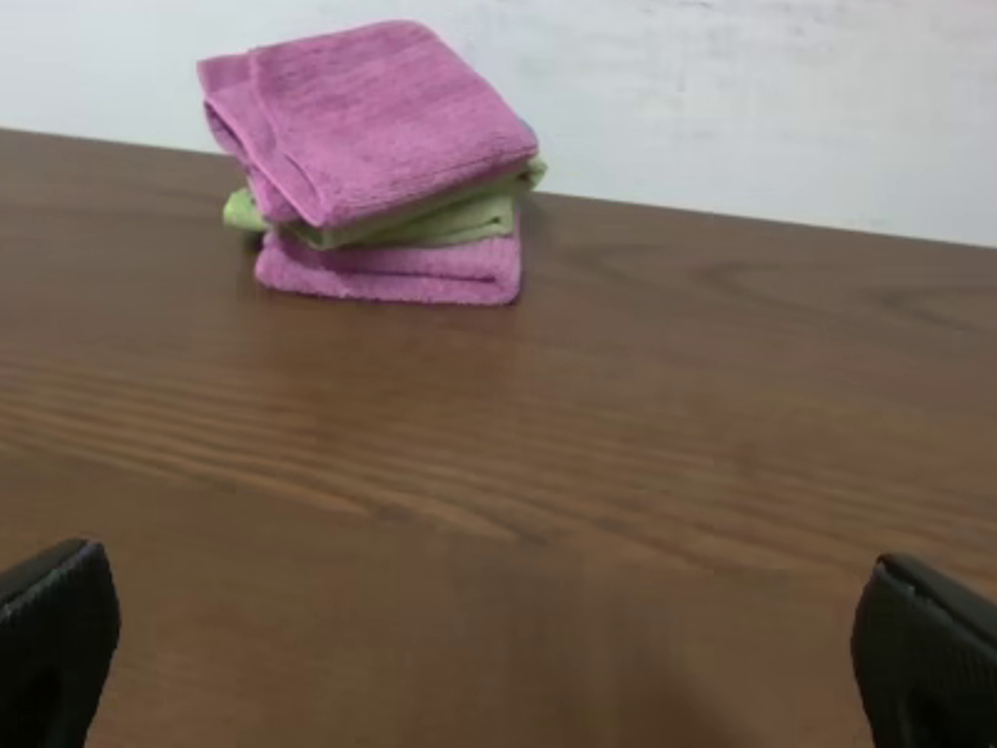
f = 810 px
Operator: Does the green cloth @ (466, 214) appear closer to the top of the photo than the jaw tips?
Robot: Yes
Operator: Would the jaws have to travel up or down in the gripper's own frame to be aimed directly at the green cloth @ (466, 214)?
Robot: Down
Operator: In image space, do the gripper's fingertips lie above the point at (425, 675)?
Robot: Yes
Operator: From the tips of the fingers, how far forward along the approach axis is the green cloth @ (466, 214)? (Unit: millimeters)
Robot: ~391 mm
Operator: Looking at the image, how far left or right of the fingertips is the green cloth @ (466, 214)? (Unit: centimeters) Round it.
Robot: Left 1 cm
